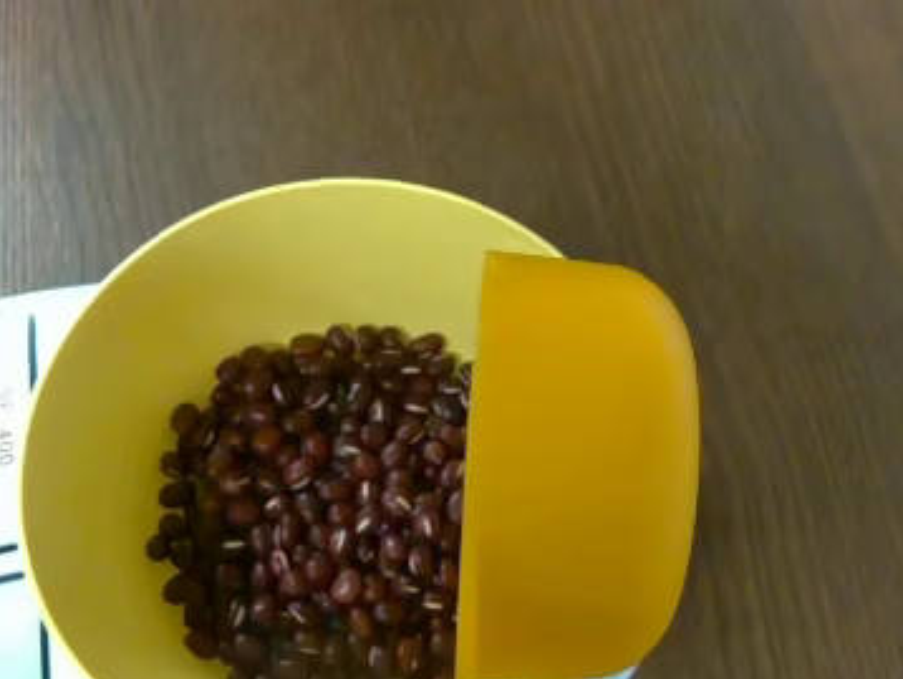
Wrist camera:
How much does the scoop at [586, 395] measure along its longest side? (in cm) -> Physically, the scoop at [586, 395] is about 6cm in length.
